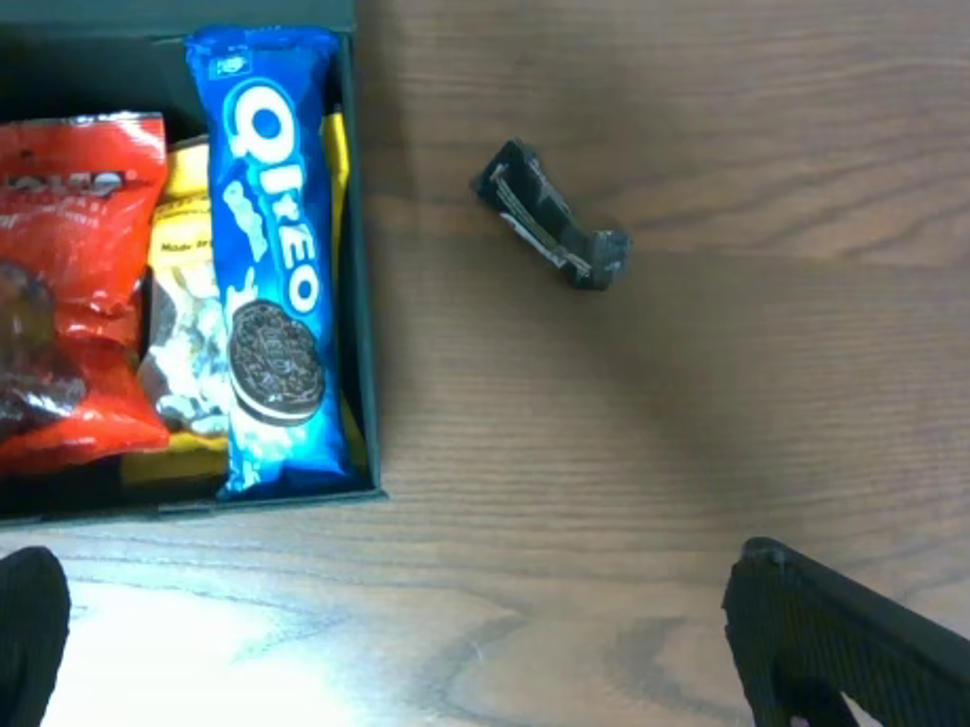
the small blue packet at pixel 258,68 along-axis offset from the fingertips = 199 mm
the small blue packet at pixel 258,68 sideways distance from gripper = 50 mm to the left
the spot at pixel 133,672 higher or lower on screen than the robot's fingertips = lower
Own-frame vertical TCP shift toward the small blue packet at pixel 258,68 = up
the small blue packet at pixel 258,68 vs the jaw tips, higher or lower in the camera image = higher
